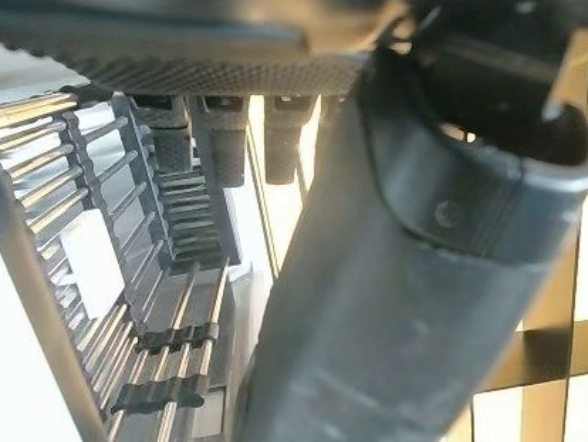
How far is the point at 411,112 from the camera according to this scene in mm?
50

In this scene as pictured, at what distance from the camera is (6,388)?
77mm

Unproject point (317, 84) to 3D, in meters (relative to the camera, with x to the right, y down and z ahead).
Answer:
(0.004, -0.023, 0.075)

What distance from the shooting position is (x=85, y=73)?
0.229 ft

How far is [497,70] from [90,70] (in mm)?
59

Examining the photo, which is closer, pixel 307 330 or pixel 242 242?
pixel 307 330

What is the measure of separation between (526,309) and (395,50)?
1.45 inches

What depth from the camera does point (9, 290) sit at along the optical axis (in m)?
0.078

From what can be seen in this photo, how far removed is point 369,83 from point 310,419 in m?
0.048

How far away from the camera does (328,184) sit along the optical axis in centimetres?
5.7

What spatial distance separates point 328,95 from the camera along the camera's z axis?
81 millimetres

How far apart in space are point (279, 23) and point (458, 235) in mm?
35

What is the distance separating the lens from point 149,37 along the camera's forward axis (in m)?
0.060

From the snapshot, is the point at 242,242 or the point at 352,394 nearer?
the point at 352,394

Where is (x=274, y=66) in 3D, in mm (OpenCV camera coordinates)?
(-3, -24, 68)

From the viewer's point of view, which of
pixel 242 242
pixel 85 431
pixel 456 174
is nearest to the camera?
pixel 456 174

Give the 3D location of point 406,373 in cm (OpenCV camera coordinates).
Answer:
(1.5, 2.0, 5.8)

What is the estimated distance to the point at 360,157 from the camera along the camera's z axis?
5.3 centimetres

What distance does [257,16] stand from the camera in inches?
2.20

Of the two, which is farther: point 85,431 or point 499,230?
point 85,431

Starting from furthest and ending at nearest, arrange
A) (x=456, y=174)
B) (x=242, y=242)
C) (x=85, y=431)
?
(x=242, y=242) > (x=85, y=431) > (x=456, y=174)

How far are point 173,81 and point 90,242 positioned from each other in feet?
0.813
